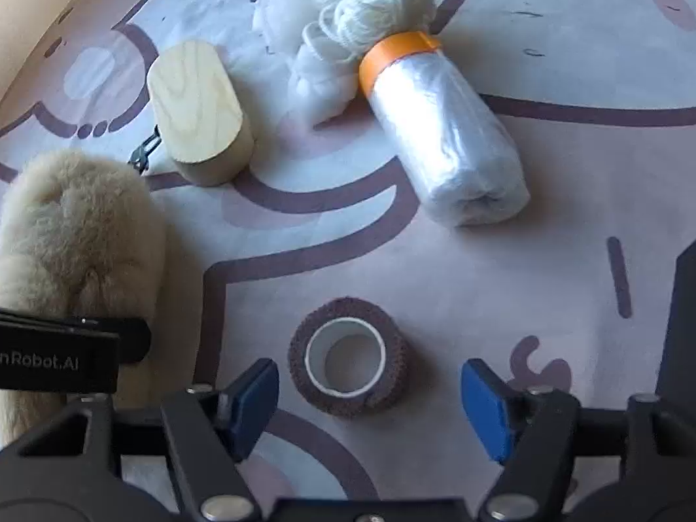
Operator: Please work out how wide the brown bandage roll near (x=347, y=315) is. Report lengths in centimetres. No need to be exact.
Robot: 4 cm
